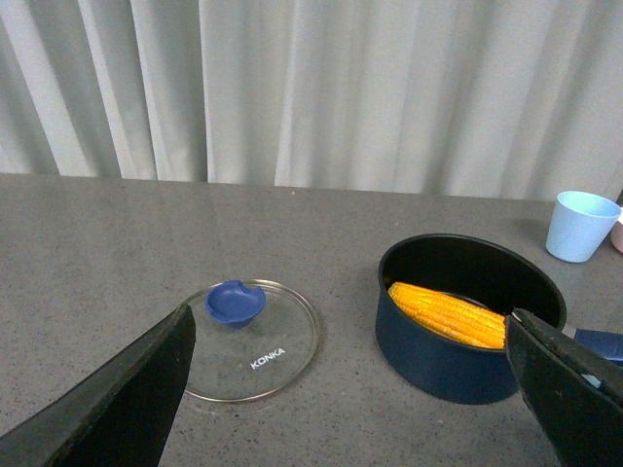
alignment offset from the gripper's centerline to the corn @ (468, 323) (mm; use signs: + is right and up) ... (+138, -177)
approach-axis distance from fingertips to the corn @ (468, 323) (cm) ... 19.3
